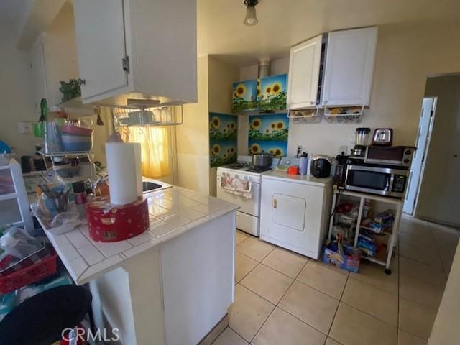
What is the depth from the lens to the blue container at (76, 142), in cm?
109.0
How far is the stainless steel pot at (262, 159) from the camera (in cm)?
281.1
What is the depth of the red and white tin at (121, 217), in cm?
85.9
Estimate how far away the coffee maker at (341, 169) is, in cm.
214.5
